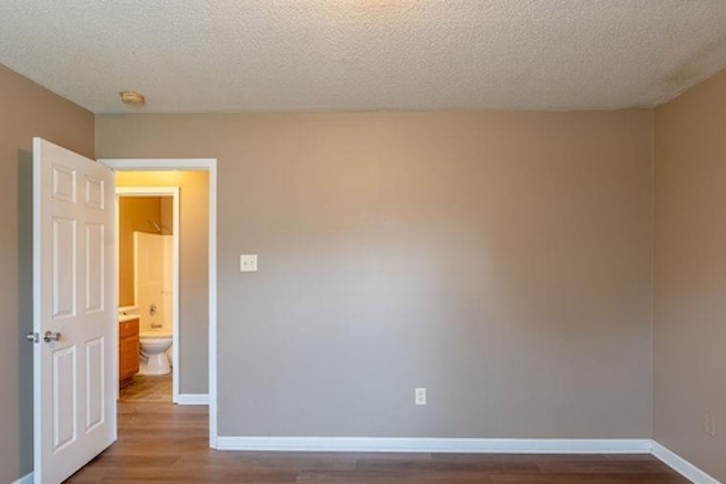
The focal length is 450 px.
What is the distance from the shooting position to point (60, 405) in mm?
2555

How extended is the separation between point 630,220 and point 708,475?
1575mm

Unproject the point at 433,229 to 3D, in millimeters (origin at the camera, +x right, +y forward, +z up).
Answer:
(480, 3056, 76)

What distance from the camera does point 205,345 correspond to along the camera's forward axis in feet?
13.9

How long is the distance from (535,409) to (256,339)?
1966mm

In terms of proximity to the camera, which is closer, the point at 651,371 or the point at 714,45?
the point at 714,45

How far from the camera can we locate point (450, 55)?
231 cm

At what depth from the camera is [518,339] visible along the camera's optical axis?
2986 millimetres

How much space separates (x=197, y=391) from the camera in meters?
4.17

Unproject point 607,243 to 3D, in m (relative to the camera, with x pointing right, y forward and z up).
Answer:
(1.65, 3.00, -0.02)

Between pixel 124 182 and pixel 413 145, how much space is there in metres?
2.76

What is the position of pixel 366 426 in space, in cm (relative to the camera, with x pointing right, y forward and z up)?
(2, 302, -128)

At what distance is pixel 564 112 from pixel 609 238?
90 cm

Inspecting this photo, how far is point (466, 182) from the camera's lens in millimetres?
3070

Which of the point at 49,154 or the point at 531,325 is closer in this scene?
the point at 49,154

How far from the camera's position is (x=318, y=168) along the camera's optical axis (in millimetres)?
3120

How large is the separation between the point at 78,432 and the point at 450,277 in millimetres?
2525

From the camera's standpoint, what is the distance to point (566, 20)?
199cm

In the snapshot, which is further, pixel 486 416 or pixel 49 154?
pixel 486 416

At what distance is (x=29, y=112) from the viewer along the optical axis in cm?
265

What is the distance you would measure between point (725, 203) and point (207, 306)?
3.99 metres
